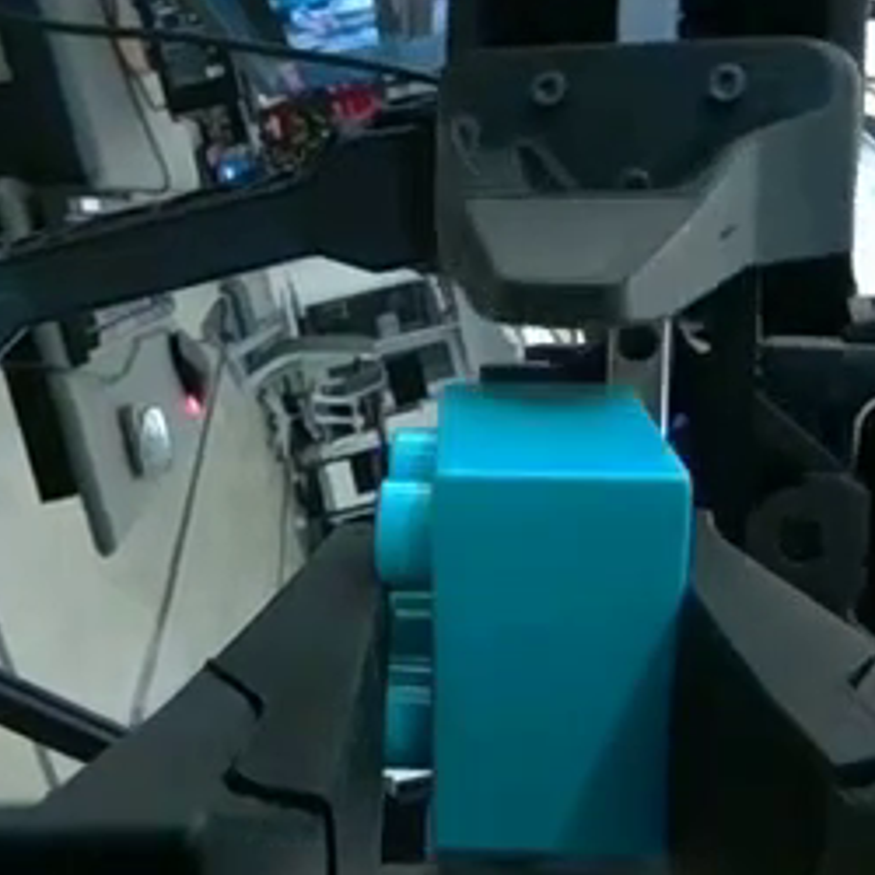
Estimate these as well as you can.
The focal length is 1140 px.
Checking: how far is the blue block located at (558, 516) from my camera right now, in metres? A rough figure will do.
0.09 metres
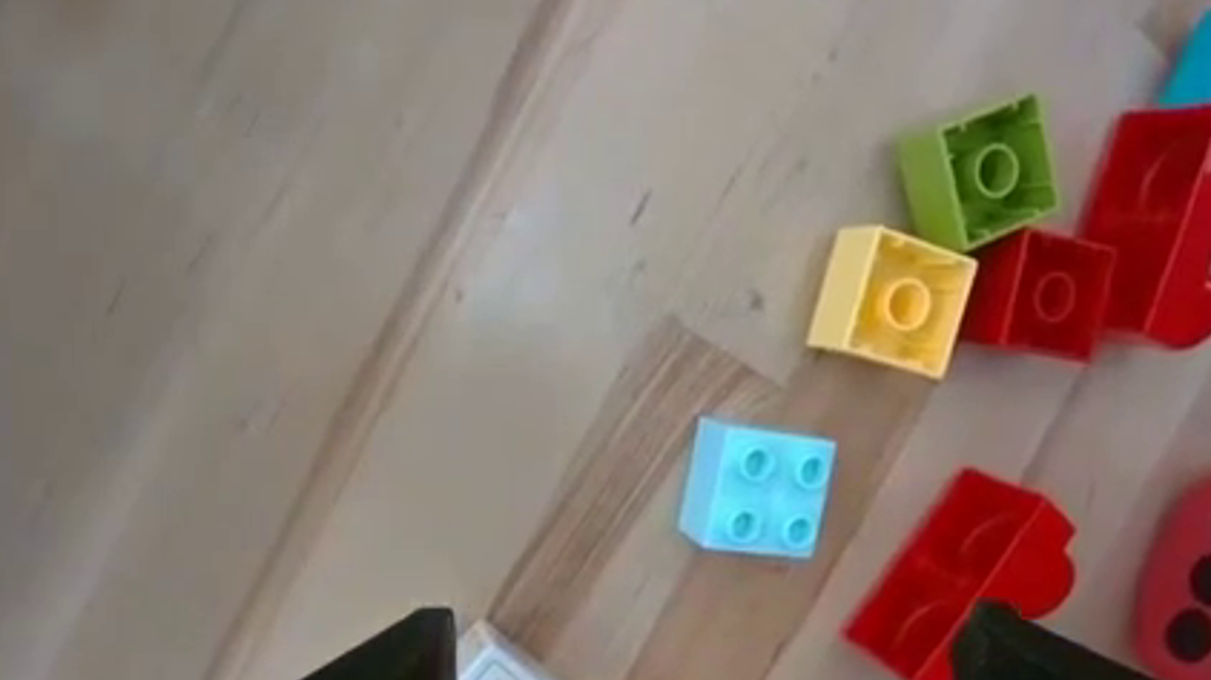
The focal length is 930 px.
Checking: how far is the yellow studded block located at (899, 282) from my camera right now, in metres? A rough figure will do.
0.23 metres
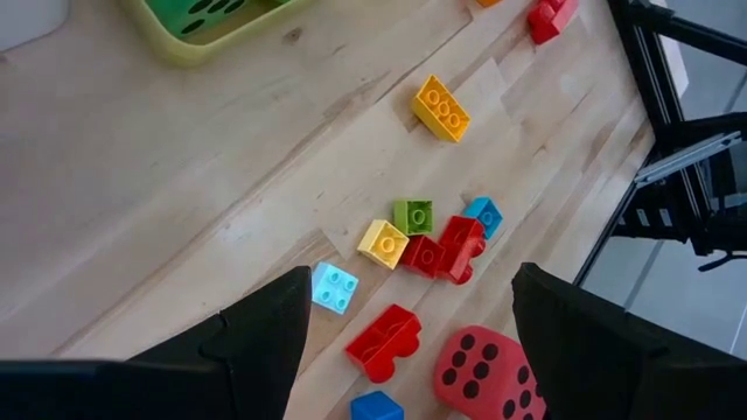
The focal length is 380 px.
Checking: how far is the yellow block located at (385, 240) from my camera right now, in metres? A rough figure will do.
0.33 metres
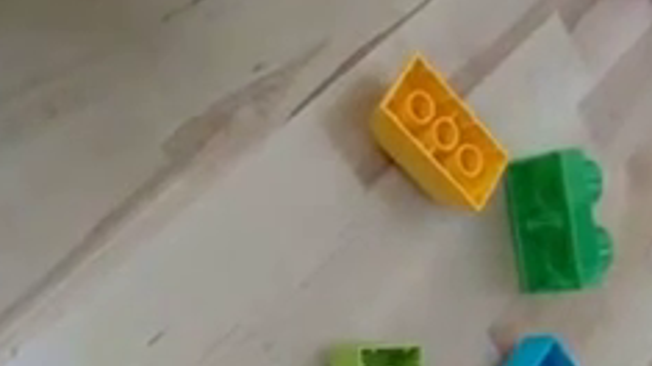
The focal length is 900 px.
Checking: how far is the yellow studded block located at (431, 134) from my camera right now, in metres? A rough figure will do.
0.37 metres
